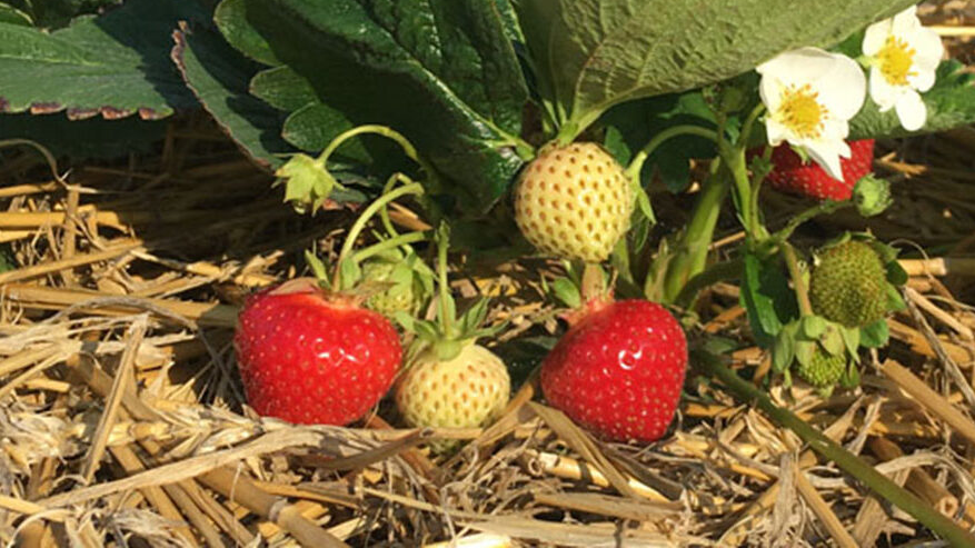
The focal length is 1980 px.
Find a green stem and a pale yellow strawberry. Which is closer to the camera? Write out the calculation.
Green stem: at (698, 232), depth ~ 47.0 cm
Pale yellow strawberry: at (574, 202), depth ~ 41.4 cm
Comparison: 41.4 < 47.0
Closer to the camera: pale yellow strawberry
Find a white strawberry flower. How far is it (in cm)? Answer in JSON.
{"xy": [812, 103], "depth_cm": 42.8}
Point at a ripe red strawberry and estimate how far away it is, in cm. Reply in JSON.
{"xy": [314, 355], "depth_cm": 41.4}
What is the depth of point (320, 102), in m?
0.459
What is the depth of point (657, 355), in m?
0.429
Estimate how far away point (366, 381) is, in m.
0.418
